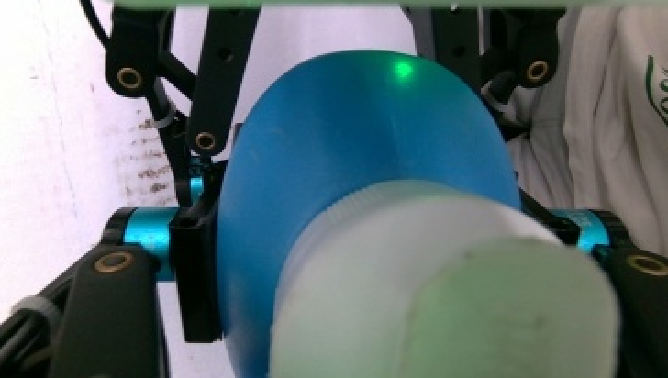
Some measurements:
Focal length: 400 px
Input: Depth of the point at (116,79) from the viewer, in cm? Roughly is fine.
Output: I'd say 9 cm.
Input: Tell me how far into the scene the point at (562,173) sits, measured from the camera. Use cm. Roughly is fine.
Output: Roughly 44 cm from the viewpoint.
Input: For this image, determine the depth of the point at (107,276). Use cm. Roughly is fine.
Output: I'd say 8 cm.
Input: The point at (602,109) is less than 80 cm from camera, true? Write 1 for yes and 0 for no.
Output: 1
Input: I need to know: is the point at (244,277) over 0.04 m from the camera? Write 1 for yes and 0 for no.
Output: 1
